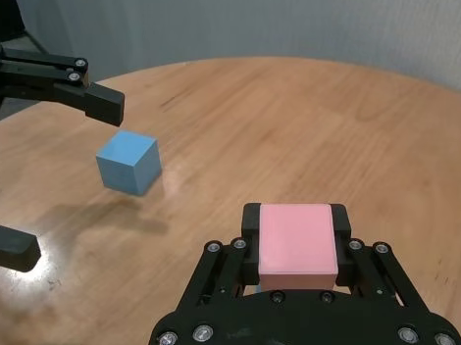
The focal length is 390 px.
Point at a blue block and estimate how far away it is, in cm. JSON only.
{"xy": [128, 161], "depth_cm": 25.5}
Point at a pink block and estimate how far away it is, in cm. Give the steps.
Pixel: (298, 250)
Edges: (259, 247), (334, 247)
Size in the image = 334 - 259 = 75 px
Physical size ≈ 2.8 cm
Distance from the camera = focal length × physical size / size in the image = 390 × 2.8 / 75 = 14.6 cm
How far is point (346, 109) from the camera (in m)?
0.37
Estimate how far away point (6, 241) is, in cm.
13.3
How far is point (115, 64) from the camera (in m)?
1.19
